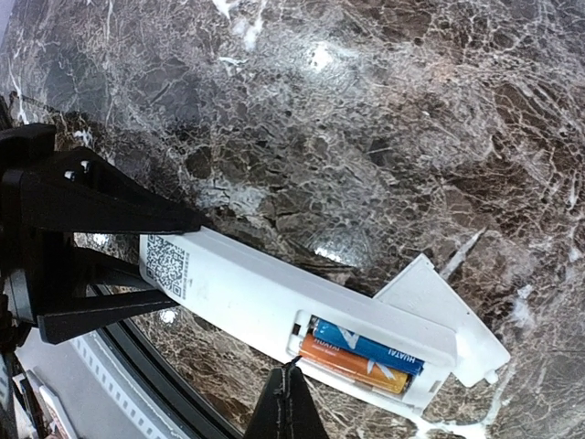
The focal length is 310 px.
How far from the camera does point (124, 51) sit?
16.1cm

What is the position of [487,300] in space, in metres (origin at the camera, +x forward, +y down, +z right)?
(0.100, 0.031, 0.078)

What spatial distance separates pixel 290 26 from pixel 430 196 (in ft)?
0.295

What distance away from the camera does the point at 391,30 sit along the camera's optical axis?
9.9cm

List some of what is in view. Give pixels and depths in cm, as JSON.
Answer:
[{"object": "white battery cover", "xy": [439, 306], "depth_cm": 10.8}]

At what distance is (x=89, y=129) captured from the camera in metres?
0.187

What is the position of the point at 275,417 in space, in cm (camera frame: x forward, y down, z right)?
(6.5, 4.7, -0.2)

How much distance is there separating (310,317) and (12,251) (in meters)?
0.121

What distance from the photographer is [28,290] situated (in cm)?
9.9

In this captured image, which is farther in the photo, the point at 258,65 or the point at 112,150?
the point at 112,150

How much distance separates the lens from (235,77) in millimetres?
131

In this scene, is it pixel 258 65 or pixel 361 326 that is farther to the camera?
pixel 258 65

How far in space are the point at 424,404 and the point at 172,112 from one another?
0.177 metres

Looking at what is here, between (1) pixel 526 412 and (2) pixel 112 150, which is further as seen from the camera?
(2) pixel 112 150

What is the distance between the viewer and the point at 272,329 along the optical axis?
0.117 m

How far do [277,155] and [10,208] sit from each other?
11.1 centimetres

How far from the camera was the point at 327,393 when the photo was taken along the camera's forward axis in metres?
0.137

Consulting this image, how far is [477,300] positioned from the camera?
0.101 m
